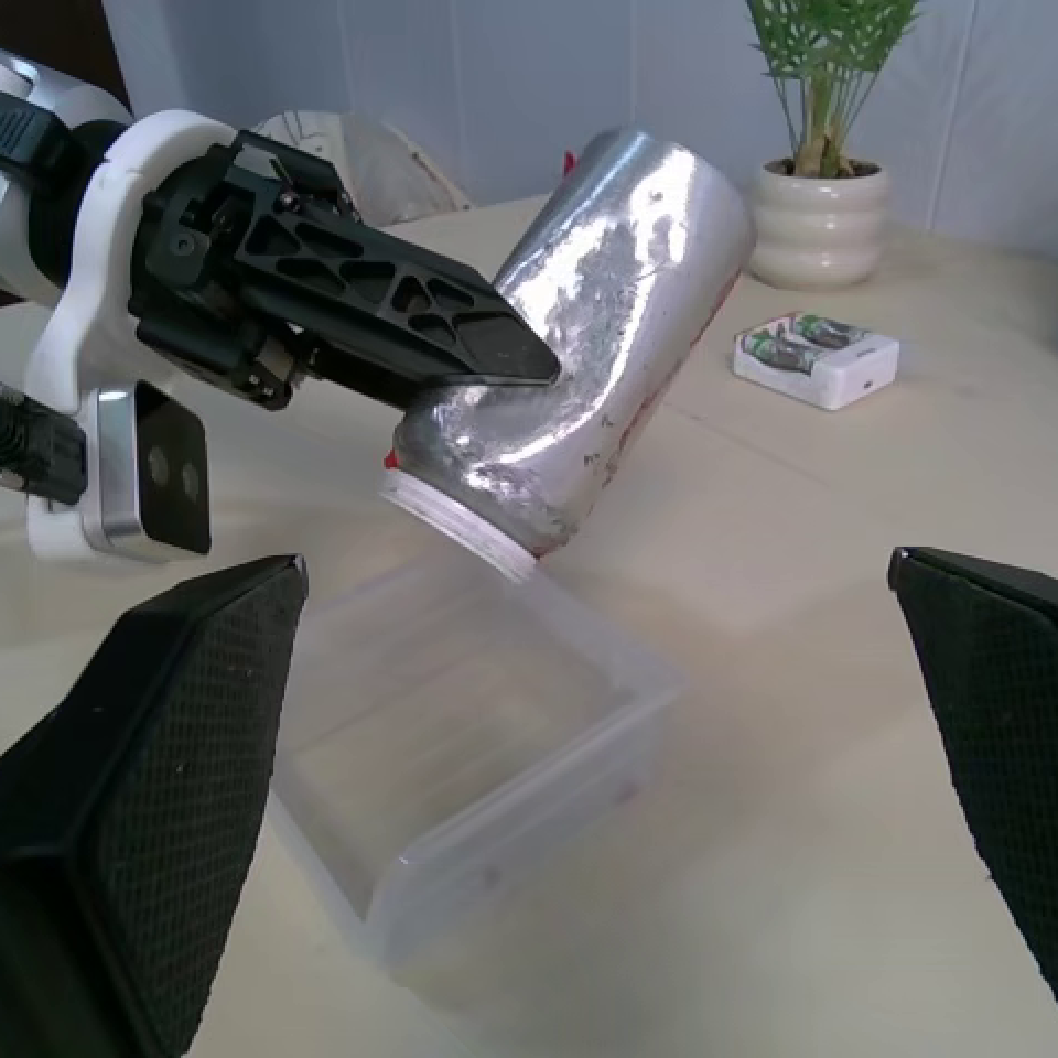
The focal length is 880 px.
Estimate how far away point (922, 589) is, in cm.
9.7
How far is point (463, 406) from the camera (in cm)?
19.6
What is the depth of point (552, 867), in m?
0.247
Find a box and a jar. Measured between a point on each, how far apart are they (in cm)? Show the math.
Box: at (486, 759), depth ≈ 28.2 cm
Jar: at (571, 344), depth ≈ 20.0 cm
Gap across the image ≈ 12.0 cm
Depth gap = 28.2 - 20.0 = 8.2 cm
Total distance = sqrt(gap across the image^2 + depth gap^2) = sqrt(12.0^2 + 8.2^2) = 14.5 cm
